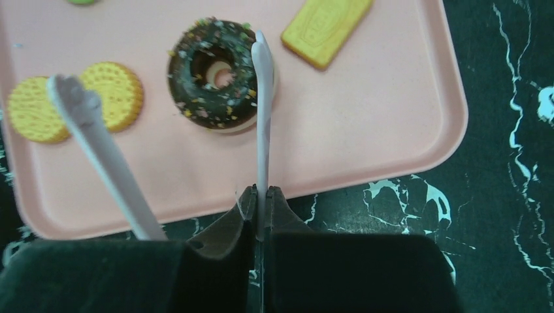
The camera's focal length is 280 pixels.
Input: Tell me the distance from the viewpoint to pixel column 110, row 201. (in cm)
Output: roughly 20.4cm
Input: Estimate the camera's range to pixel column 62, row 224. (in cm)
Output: roughly 20.7cm
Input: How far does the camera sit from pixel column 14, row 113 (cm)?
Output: roughly 20.1cm
